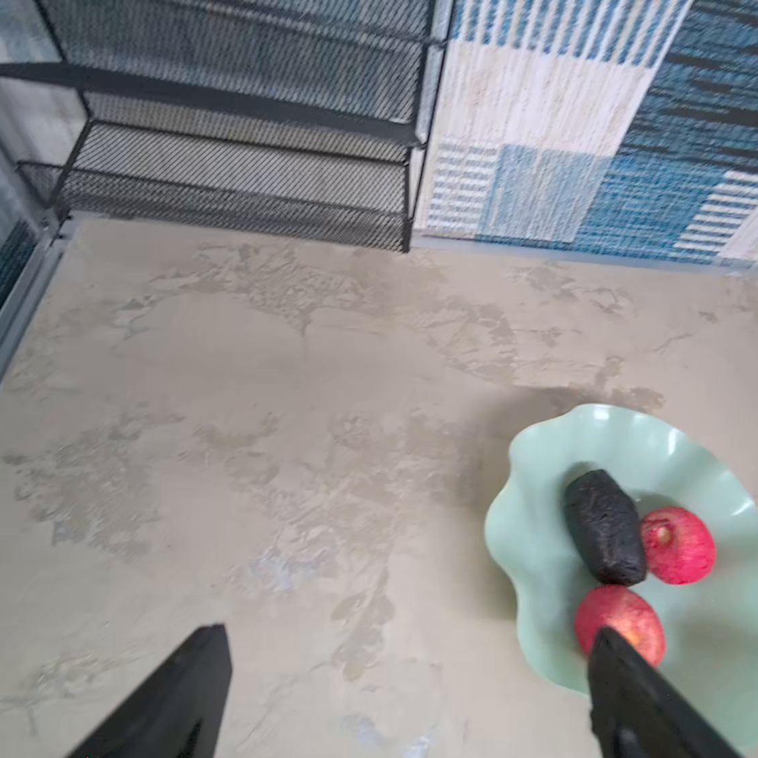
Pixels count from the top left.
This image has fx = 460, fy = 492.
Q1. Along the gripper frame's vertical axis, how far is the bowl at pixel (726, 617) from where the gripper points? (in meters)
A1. down 0.212 m

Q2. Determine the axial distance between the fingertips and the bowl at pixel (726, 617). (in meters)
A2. 0.176 m

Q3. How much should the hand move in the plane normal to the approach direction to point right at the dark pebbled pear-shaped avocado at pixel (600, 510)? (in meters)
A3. right 0.155 m / down 0.148 m

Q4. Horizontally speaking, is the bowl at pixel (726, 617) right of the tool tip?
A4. yes

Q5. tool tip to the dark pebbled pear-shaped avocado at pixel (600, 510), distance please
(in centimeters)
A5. 30.6 cm

